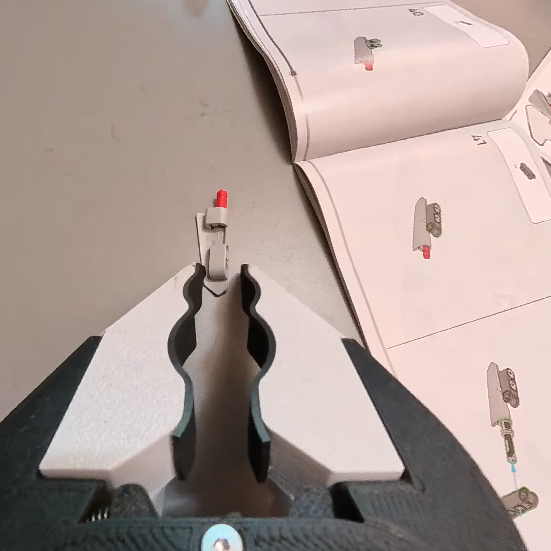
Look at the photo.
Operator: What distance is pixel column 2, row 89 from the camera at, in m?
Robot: around 0.158 metres
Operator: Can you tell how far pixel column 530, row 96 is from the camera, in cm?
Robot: around 24.0 centimetres
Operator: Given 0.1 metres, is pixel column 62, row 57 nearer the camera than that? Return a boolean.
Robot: false
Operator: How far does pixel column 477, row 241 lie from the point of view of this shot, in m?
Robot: around 0.191 metres
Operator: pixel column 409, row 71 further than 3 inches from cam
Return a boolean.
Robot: true
